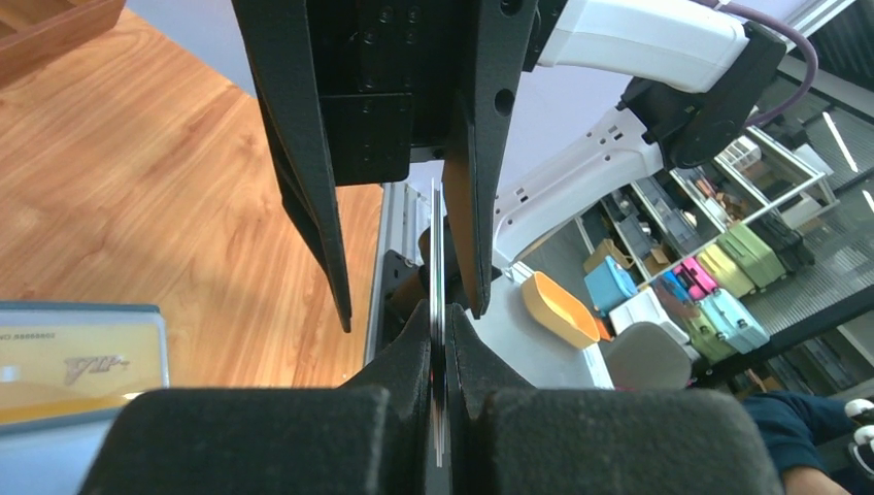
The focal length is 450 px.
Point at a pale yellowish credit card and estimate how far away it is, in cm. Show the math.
Pixel: (77, 368)
Edges: (80, 324), (82, 411)
Size in pixels = √((82 − 80)² + (411 − 324)²) = 87 px
Actual size ≈ 5.3 cm
Distance = focal length × actual size ÷ size in pixels = 450 × 5.3 ÷ 87 = 27.4 cm
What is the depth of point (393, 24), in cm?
15.5
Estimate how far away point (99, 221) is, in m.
0.353
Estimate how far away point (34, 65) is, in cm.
38.9
